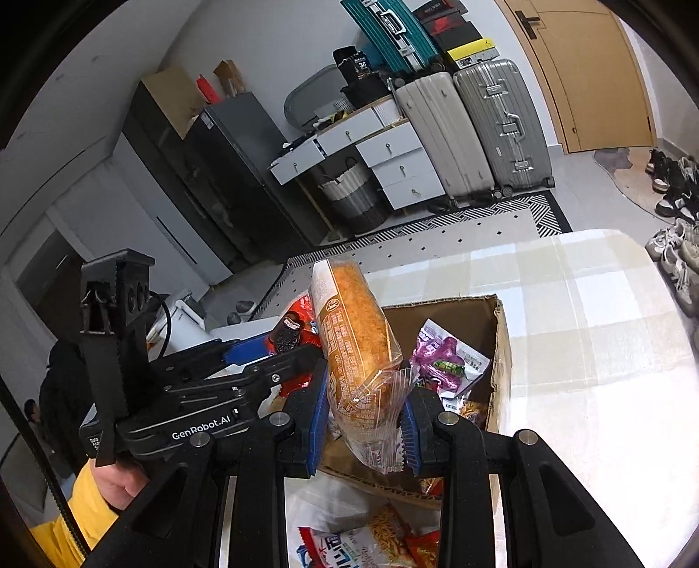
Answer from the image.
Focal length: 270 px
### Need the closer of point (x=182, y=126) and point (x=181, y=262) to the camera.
point (x=182, y=126)

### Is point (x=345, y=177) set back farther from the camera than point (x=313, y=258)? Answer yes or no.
No

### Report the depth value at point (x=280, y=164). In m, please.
1.72

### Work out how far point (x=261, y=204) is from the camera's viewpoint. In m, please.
2.05

